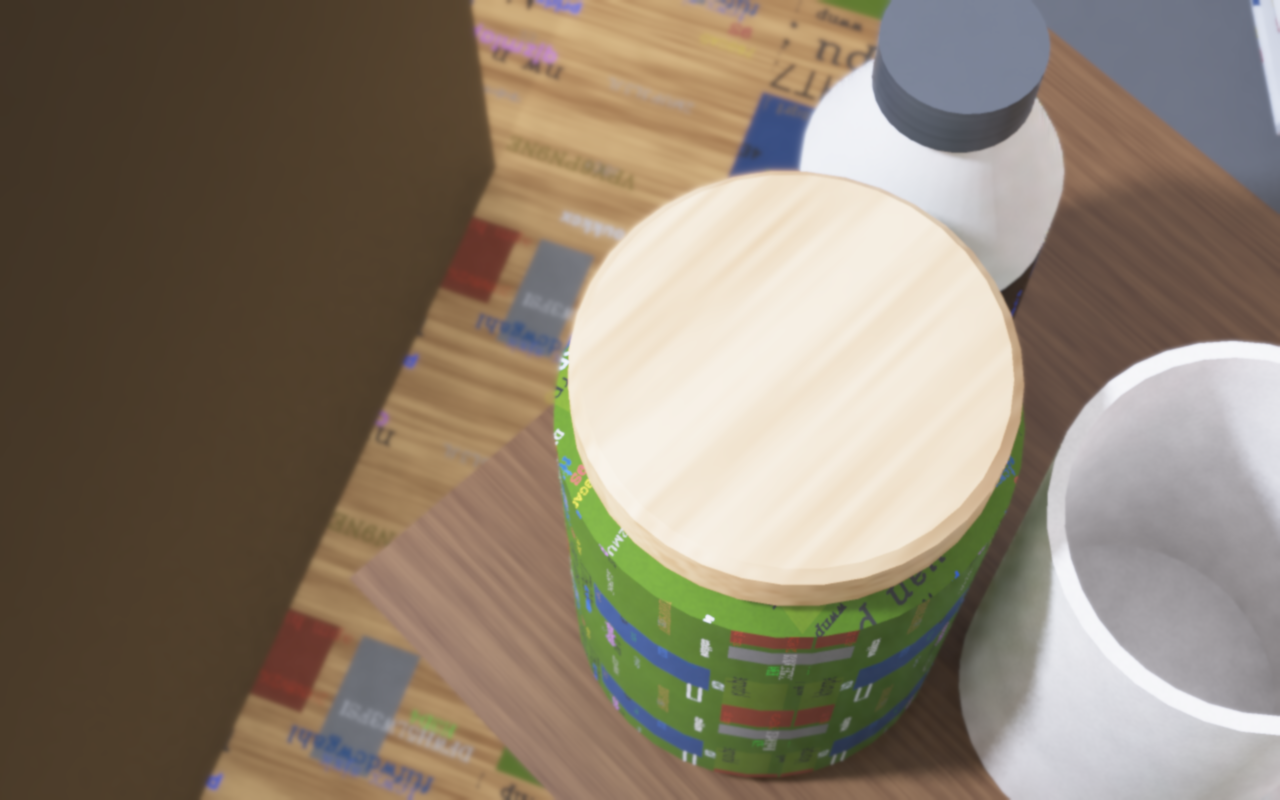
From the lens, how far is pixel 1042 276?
1.544ft

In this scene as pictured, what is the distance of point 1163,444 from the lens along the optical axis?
1.256 ft

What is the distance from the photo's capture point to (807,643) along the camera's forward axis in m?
0.323

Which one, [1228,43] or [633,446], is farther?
[1228,43]

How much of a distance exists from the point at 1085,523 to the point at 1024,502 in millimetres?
27

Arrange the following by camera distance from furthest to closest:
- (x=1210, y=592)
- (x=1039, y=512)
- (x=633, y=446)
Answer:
1. (x=1210, y=592)
2. (x=1039, y=512)
3. (x=633, y=446)

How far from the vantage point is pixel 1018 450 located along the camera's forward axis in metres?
0.332

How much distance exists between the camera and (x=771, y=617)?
1.045ft

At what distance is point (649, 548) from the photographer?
31.6cm

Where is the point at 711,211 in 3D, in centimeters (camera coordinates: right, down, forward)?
(1.2, -3.2, 32.9)

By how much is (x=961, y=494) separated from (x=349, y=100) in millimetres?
823

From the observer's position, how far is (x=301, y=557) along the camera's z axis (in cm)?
128.1

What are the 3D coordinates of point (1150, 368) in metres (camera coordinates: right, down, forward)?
(0.091, -0.006, 0.345)

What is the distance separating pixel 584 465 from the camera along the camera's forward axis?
0.324 m

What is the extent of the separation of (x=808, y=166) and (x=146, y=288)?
0.591m

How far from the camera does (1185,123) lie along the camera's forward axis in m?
0.488

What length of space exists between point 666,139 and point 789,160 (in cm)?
9.3

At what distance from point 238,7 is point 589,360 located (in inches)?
24.85

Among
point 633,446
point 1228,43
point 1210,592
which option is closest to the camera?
point 633,446

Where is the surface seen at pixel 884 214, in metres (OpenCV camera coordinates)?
(0.042, -0.032, 0.329)

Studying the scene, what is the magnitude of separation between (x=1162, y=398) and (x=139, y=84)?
577mm

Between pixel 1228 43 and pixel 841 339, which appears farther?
pixel 1228 43

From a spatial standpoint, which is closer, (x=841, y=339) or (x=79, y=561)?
(x=841, y=339)
